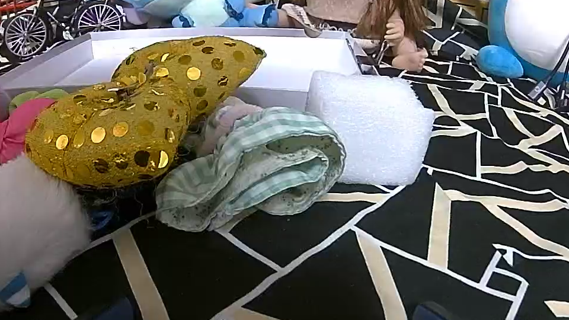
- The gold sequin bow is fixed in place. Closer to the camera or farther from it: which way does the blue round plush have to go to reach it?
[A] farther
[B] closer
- [B] closer
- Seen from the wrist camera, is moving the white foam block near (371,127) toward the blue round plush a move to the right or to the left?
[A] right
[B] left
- [A] right
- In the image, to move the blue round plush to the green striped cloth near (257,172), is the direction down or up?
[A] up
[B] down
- [B] down
